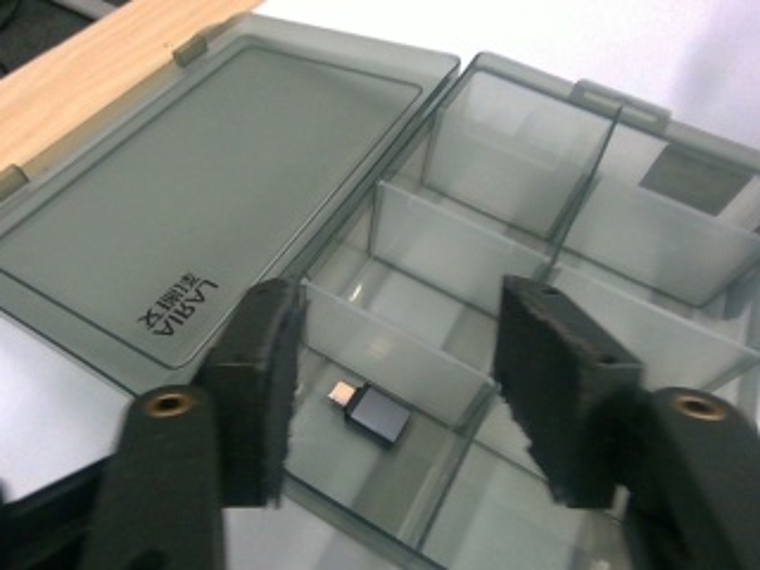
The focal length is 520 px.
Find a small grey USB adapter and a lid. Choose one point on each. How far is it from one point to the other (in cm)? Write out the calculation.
Small grey USB adapter: pixel (374, 409), depth ≈ 16.8 cm
Lid: pixel (117, 250), depth ≈ 20.0 cm
Gap in the image plane ≈ 11.2 cm
Depth gap = 20.0 - 16.8 = 3.2 cm
Distance = sqrt(gap in the image plane^2 + depth gap^2) = sqrt(11.2^2 + 3.2^2) = 11.6 cm
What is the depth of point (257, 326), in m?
0.085
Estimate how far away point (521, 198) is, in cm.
21.2
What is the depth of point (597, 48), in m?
0.306
